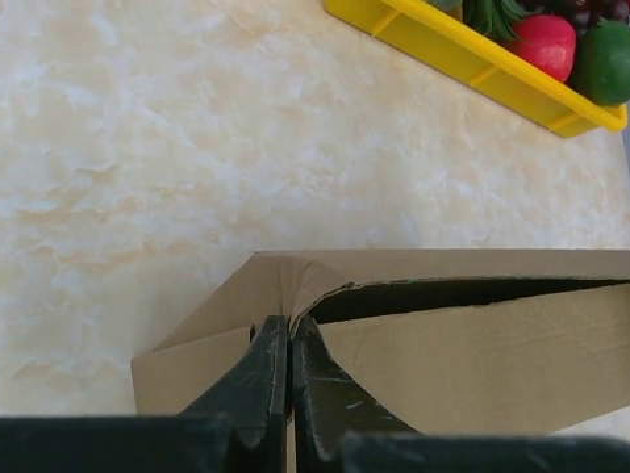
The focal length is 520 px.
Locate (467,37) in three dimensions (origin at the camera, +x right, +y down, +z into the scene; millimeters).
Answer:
(134, -176, 469)

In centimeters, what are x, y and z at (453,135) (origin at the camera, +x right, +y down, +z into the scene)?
(13.6, -9.9, 52.1)

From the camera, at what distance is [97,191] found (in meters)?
0.325

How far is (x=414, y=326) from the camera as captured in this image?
20.1 centimetres

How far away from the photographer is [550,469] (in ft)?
0.106

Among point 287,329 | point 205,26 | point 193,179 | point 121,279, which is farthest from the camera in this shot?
point 205,26

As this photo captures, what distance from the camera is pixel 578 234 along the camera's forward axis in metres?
0.591

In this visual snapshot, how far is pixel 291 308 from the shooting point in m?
0.144

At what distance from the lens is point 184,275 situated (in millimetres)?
340

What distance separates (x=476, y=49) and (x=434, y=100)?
2.40 inches

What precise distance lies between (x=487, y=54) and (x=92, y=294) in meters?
0.399

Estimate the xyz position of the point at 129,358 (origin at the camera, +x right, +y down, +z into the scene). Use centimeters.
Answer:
(-11.4, 7.5, 30.7)

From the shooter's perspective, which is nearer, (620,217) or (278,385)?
(278,385)

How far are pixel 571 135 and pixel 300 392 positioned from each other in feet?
2.045

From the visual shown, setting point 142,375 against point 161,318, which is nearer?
point 142,375

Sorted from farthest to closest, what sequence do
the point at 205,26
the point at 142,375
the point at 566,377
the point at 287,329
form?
the point at 205,26, the point at 142,375, the point at 566,377, the point at 287,329

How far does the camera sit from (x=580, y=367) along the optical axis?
0.244m

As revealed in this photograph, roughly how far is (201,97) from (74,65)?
8.9 centimetres

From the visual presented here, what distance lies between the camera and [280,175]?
0.402 m

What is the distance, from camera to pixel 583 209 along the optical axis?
23.96 inches

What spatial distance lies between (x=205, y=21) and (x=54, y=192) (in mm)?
184

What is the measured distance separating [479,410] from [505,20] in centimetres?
43.4

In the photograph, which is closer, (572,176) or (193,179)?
(193,179)
